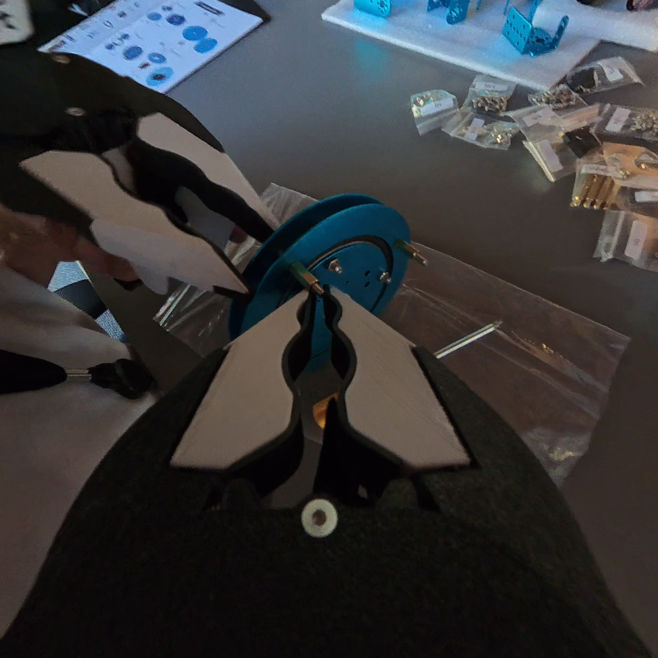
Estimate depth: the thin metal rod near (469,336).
about 220 millimetres
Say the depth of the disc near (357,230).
about 144 millimetres
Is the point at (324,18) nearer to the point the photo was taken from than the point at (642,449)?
no
